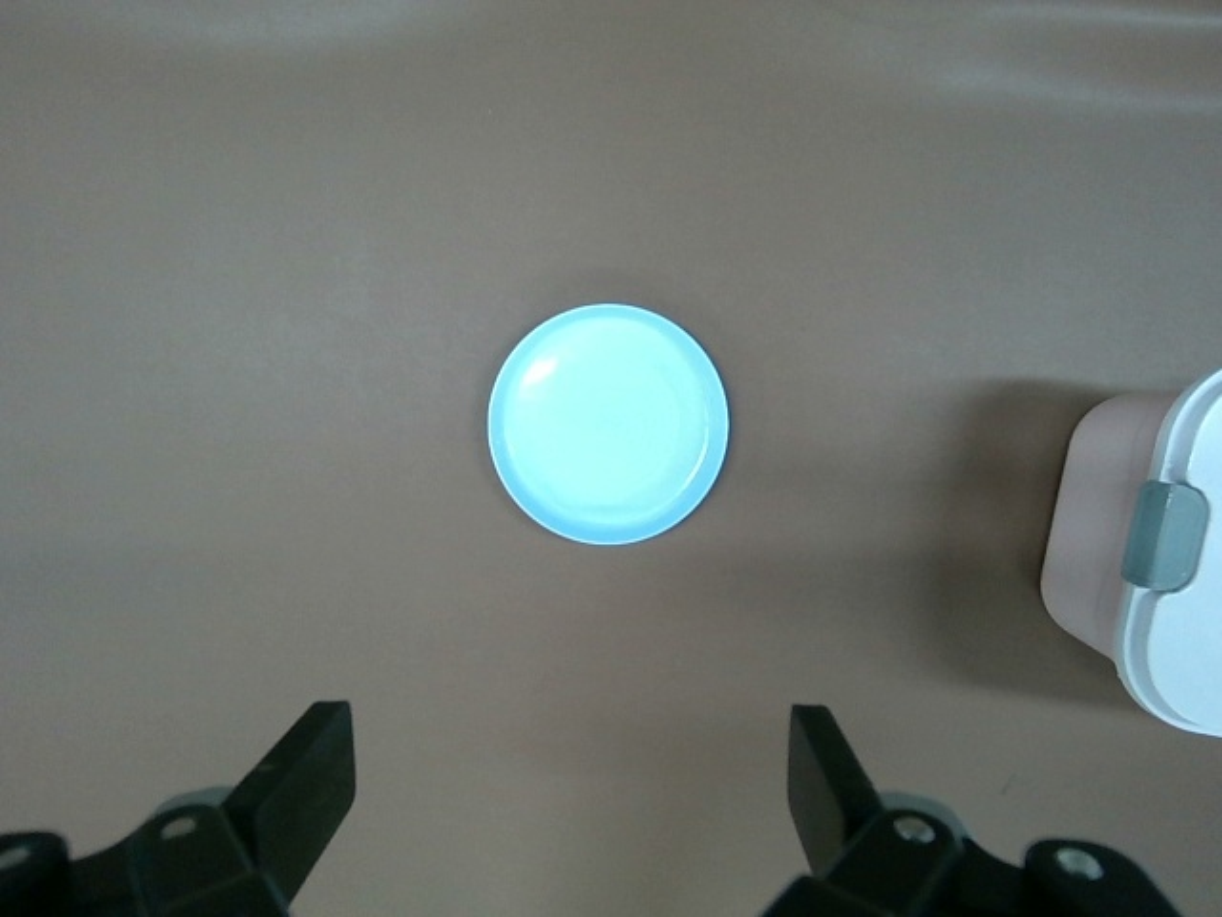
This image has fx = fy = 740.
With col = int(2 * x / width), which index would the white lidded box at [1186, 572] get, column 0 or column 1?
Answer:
Column 1
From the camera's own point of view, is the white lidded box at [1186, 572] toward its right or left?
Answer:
Right
